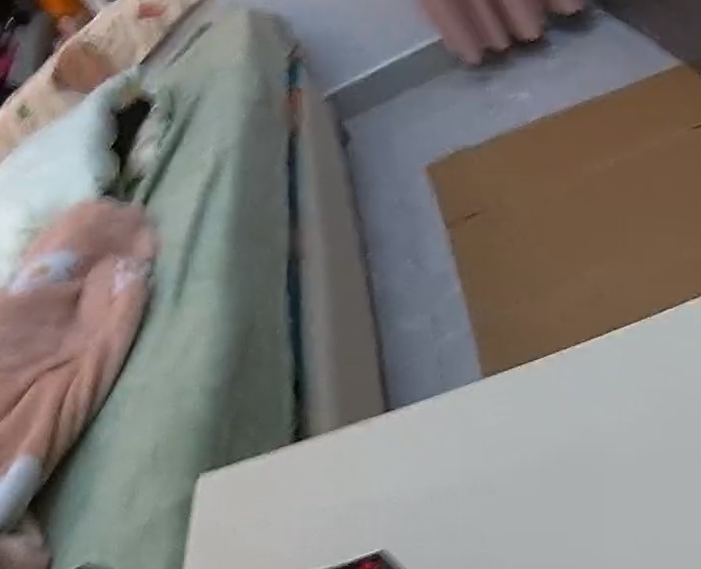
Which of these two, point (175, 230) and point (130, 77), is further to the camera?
point (130, 77)

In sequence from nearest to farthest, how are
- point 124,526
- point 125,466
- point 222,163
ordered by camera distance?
point 124,526, point 125,466, point 222,163

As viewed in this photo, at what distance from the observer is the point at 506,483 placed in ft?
0.778

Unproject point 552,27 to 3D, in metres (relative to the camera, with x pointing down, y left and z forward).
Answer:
(-0.735, -0.586, 1.517)

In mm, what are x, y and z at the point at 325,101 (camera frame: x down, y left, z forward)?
(-471, 45, 1502)

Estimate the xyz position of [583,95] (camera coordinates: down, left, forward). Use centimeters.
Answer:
(-43.8, -52.2, 122.4)

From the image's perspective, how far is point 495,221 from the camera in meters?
1.079

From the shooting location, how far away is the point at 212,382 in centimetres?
42.5

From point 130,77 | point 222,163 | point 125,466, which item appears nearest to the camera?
point 125,466

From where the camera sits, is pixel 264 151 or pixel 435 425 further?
pixel 264 151

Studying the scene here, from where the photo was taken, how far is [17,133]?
5.252 feet

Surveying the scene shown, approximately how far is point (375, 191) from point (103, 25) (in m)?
0.861

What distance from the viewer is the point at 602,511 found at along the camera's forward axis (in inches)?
8.18

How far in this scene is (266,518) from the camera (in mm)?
285

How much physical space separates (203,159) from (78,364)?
0.335m

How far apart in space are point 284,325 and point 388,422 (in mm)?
300

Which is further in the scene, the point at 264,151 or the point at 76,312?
the point at 264,151

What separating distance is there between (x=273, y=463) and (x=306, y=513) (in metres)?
0.041

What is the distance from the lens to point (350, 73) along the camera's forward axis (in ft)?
5.351

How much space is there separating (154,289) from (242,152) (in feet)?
0.835

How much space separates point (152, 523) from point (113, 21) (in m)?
1.500

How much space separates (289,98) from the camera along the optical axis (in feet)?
3.924

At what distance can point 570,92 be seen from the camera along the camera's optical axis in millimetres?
1254
